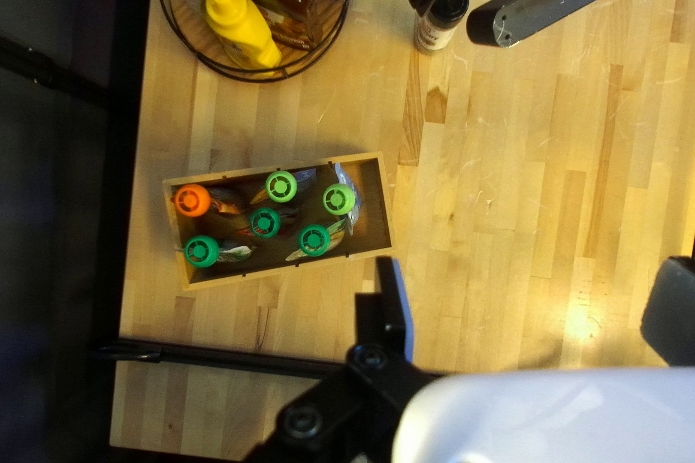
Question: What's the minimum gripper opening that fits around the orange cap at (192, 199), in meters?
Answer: 0.03 m wide.

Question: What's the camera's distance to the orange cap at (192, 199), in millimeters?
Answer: Approximately 446 mm.

